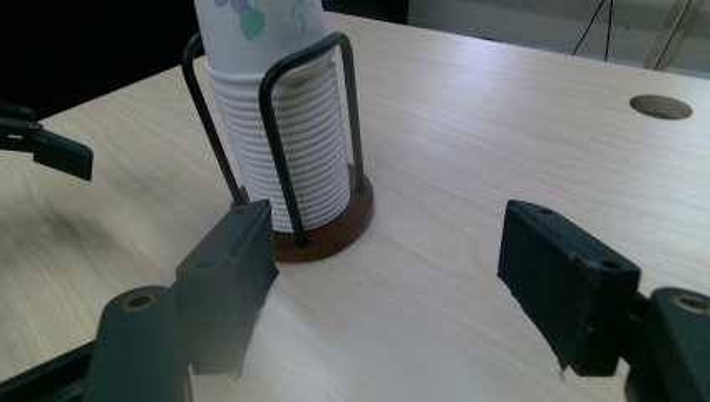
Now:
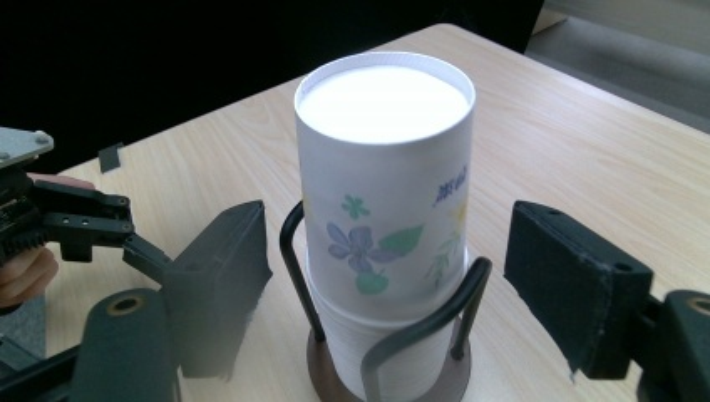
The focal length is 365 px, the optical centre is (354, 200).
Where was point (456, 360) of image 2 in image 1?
[359, 193]
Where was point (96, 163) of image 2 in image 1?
out of view
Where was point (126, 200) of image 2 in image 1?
[23, 118]
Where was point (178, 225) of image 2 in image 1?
hidden
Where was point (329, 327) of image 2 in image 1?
[236, 130]
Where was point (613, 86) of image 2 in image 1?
hidden
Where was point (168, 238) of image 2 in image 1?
[75, 185]
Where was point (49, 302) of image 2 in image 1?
out of view
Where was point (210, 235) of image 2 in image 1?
on the gripper
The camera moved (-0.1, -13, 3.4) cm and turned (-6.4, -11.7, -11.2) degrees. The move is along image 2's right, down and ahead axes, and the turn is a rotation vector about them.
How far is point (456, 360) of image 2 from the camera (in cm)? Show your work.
In image 1: (359, 193)
Lens distortion: small
Corrected for the turn = (359, 193) rotated by (6.4, 11.7, 11.2) degrees = (440, 160)
Parallax in y = 160 − 360 = -200 px
Pixels from centre = 160 − 200 = -40 px
Depth = (focal length × move down − pixels from centre × move ahead) ÷ parallax = (365 × (-13) − (-40) × 3.4) ÷ (-200) = (-4745 − (-136)) ÷ (-200) = -4609 ÷ (-200) = 23.0 cm
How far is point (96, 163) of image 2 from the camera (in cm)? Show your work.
In image 1: out of view, so can't triangulate
Depth by eye ≈ 41.8 cm
